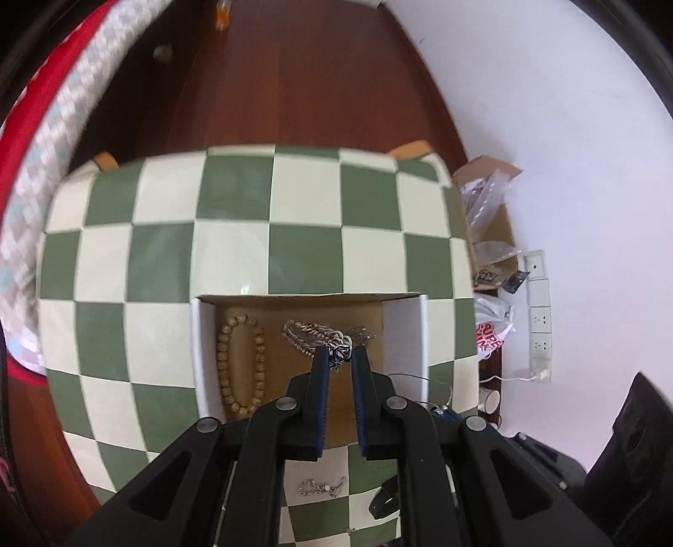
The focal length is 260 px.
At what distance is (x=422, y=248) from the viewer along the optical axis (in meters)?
0.296

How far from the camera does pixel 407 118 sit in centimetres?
89.9

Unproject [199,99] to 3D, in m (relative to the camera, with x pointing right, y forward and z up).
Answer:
(-0.483, 0.626, 0.647)

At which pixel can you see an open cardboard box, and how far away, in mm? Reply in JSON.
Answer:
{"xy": [404, 333], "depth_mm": 228}

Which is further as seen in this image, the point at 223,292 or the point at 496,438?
the point at 223,292

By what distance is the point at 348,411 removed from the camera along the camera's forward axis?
0.810 feet

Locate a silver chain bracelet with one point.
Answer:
(316, 335)

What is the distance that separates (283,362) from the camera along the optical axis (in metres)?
0.231

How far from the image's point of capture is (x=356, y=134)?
0.803 metres

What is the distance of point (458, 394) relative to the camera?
298mm

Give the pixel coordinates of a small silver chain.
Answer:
(322, 488)

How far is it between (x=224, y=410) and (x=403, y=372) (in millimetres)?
172

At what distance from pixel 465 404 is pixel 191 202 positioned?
414 millimetres

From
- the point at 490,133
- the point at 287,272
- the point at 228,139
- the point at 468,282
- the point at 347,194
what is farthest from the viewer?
the point at 490,133

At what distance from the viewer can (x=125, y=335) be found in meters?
0.182

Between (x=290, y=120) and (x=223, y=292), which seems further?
(x=290, y=120)

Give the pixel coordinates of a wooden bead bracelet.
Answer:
[240, 366]

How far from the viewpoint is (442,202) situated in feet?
1.039

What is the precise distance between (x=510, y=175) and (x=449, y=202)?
57.2 cm

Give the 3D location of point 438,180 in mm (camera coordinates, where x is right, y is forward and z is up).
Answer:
(140, 320, 146)

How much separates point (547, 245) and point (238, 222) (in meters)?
0.841

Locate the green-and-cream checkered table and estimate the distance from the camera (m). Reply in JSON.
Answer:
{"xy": [269, 236], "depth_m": 0.240}
